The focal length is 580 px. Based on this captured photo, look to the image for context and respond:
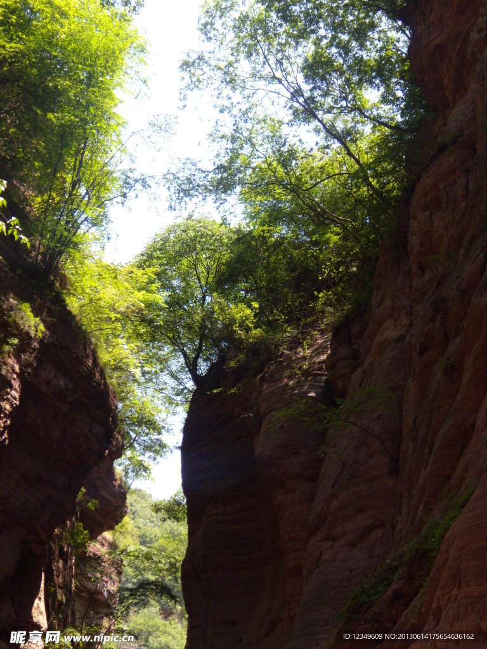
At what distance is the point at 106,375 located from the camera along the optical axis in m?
19.9

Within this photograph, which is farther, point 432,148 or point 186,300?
point 186,300

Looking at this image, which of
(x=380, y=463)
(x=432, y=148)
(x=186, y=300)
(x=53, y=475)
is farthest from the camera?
(x=186, y=300)

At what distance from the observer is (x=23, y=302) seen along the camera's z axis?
51.8 ft

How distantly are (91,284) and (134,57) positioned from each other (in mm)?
7937

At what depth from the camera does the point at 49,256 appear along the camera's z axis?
57.8 ft

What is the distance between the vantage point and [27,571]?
17.4 meters

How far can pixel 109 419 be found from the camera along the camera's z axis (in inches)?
758

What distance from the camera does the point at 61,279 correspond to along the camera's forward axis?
61.2 ft

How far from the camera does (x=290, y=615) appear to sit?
45.0 ft

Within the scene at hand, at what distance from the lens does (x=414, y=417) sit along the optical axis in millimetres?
9984

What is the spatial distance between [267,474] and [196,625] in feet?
17.8

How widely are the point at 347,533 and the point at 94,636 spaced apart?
1120cm

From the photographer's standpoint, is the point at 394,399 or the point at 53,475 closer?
the point at 394,399

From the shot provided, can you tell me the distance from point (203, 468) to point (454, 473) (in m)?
13.0

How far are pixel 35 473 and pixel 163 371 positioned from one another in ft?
38.0

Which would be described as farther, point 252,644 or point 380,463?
point 252,644

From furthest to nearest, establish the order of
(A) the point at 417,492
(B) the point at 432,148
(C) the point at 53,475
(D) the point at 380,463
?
(C) the point at 53,475 > (B) the point at 432,148 > (D) the point at 380,463 > (A) the point at 417,492

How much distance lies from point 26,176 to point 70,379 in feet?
21.2

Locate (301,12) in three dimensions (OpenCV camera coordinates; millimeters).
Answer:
(1911, -10266, 19188)

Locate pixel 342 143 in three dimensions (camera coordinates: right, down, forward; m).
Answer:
(3.09, -5.67, 18.25)

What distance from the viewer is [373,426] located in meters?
11.7

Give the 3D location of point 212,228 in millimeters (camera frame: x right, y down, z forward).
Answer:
(-1451, -4533, 27484)
